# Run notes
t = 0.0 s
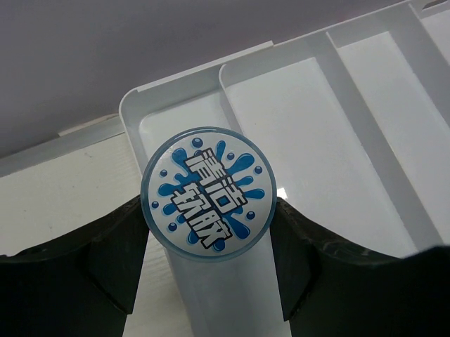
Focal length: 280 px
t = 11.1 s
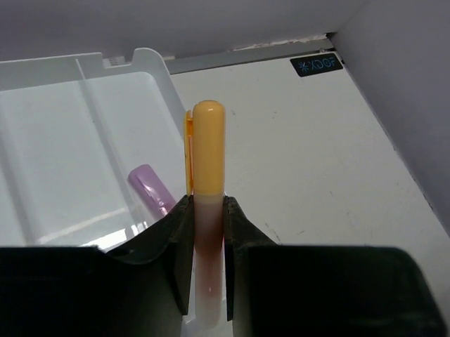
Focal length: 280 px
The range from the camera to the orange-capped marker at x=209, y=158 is 12 cm.
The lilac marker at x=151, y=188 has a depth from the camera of 26 cm.
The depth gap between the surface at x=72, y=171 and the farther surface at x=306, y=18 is 17 cm.
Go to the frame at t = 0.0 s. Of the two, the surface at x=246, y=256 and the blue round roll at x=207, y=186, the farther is the surface at x=246, y=256.
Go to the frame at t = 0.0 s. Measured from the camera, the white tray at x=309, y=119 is 25 cm away.
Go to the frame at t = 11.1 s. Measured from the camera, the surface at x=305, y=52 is 45 cm away.
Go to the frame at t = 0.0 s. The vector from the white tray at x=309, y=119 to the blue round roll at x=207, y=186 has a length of 15 cm.
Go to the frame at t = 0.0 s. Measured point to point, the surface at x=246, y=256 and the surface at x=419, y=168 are 17 cm apart.
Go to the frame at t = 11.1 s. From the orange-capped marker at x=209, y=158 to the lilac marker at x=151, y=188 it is 16 cm.
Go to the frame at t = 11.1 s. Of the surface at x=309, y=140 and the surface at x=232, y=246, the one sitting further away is the surface at x=309, y=140.
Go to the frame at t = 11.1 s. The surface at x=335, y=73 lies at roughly 45 cm from the camera.
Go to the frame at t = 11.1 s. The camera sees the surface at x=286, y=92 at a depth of 39 cm.
